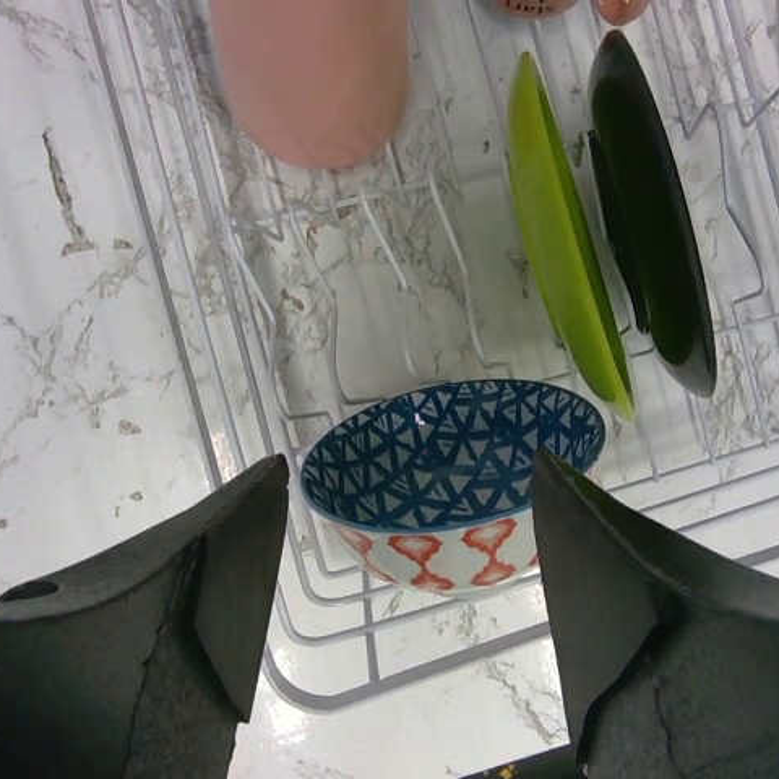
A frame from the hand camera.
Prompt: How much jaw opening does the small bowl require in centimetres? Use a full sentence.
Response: To fit around the small bowl, the fingers should spread 10.3 centimeters.

